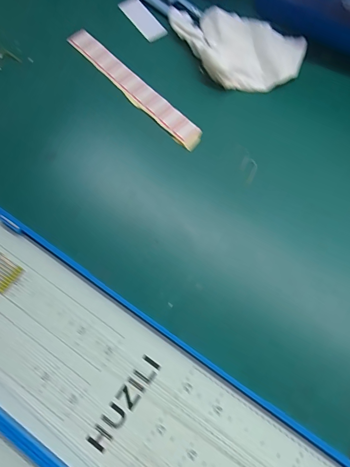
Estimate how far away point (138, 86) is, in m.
0.279
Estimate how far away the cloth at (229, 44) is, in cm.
28.6
